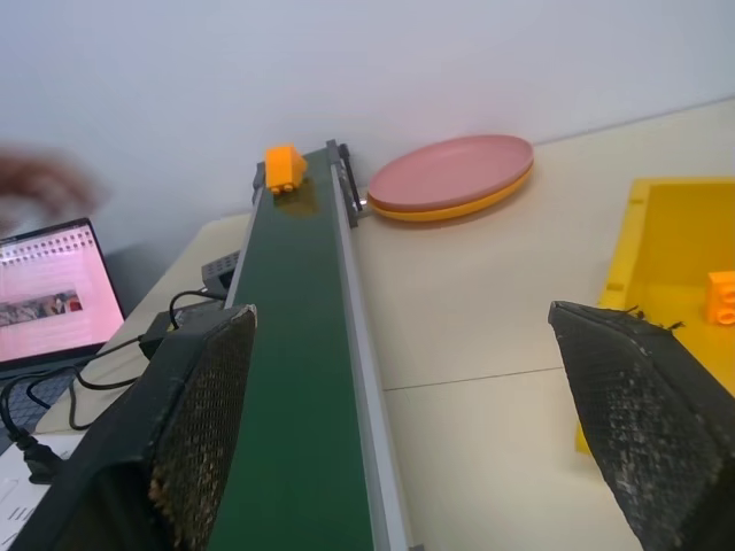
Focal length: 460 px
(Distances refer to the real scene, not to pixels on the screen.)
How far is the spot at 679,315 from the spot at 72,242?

Roughly 35.8 inches.

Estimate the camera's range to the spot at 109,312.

It's about 34.0 inches away.

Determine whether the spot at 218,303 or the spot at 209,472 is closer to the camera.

Looks like the spot at 209,472.

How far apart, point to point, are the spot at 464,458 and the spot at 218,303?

Approximately 11.7 inches.

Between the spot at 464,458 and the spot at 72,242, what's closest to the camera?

Closer: the spot at 464,458

